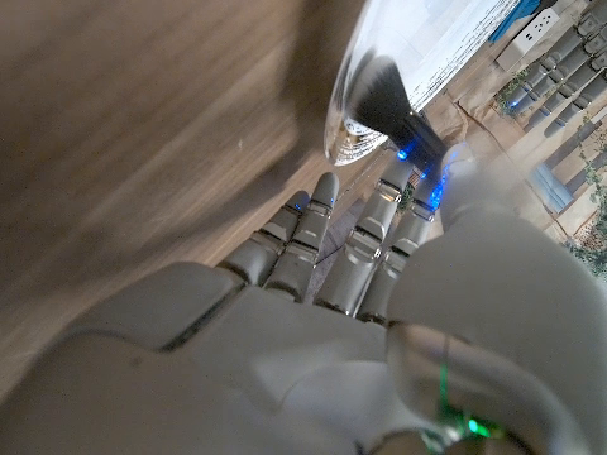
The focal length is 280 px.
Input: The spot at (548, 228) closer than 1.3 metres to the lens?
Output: yes
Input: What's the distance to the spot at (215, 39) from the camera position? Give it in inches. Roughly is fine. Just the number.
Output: 3
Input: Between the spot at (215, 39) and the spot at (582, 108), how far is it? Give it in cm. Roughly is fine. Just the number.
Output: 47
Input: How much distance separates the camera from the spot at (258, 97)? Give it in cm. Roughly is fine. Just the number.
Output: 10
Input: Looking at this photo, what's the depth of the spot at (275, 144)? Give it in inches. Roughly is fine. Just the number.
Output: 6
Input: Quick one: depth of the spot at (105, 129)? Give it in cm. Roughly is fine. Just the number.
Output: 7
